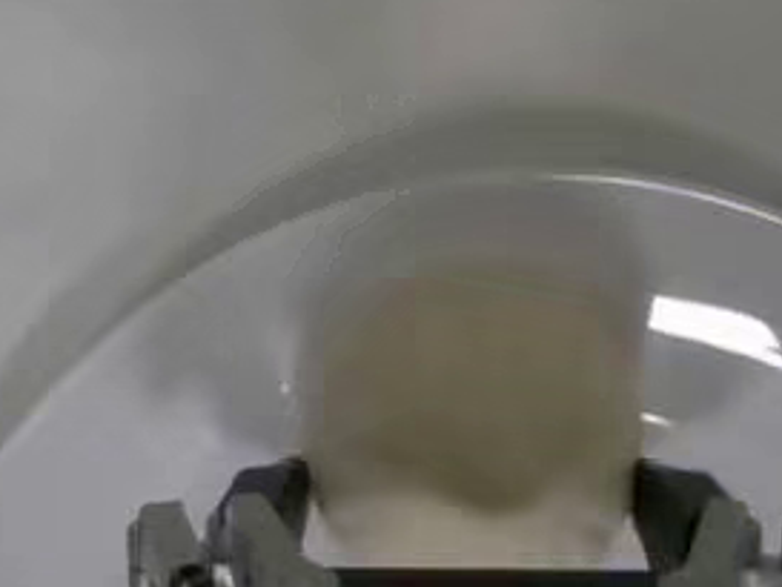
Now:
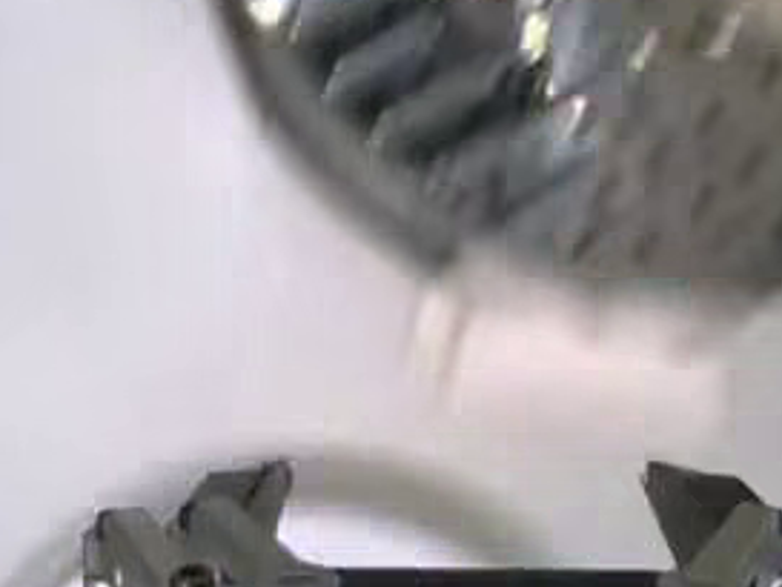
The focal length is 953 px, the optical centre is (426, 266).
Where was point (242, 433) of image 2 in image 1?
[322, 101]
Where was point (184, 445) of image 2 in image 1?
[229, 137]
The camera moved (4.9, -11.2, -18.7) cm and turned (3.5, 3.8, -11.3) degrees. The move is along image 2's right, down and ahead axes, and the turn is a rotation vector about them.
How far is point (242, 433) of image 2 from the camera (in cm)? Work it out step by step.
Match in image 1: (322, 101)
Lens distortion: small
Without the rotation = (322, 101) rotated by (-3.5, -3.8, 11.3) degrees = (288, 136)
Parallax in y = 136 - 433 = -297 px
Pixels from centre = 136 - 266 = -130 px
Depth = (focal length * move down - pixels from centre * move ahead) / parallax = (953 * (-11.2) - (-130) * (-18.7)) / (-297) = (-10673.6 - 2431) / (-297) = -13104.6 / (-297) = 44.1 cm
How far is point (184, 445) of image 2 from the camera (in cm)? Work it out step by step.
Match in image 1: (229, 137)
Lens distortion: small
Without the rotation = (229, 137) rotated by (-3.5, -3.8, 11.3) degrees = (188, 152)
Parallax in y = 152 - 445 = -293 px
Pixels from centre = 152 - 266 = -114 px
Depth = (focal length * move down - pixels from centre * move ahead) / parallax = (953 * (-11.2) - (-114) * (-18.7)) / (-293) = (-10673.6 - 2131.8) / (-293) = -12805.4 / (-293) = 43.7 cm
